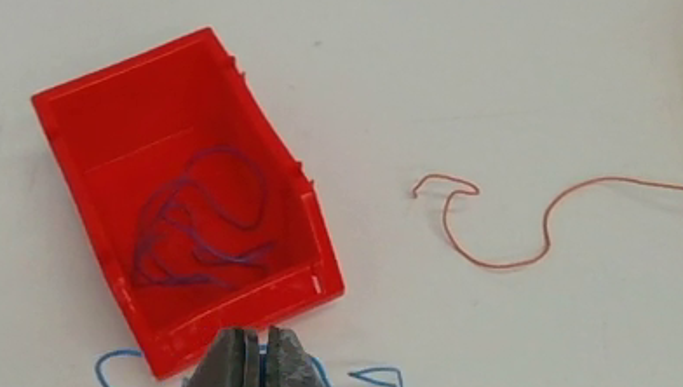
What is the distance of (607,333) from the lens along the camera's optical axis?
458 millimetres

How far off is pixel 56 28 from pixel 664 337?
1.575ft

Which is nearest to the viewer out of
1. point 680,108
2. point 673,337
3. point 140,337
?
point 140,337

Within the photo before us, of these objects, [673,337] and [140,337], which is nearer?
[140,337]

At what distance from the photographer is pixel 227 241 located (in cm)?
47.6

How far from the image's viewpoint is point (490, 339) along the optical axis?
45.4cm

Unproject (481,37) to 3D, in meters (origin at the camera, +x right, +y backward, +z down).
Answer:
(0.102, -0.582, -0.114)

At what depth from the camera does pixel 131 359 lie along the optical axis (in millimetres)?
439

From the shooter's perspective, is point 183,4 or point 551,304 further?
point 183,4

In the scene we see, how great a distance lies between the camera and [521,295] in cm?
47.0

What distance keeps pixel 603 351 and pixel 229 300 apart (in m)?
0.22

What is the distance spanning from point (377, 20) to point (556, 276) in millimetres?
239

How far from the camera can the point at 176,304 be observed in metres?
0.45

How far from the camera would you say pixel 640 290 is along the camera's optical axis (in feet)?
1.56

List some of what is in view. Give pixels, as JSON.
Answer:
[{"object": "red bin", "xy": [82, 159]}]

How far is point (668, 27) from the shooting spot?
1.939 feet

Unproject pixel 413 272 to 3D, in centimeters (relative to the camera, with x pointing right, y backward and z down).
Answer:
(4.4, -47.6, 5.0)

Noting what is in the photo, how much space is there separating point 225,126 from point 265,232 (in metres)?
0.08
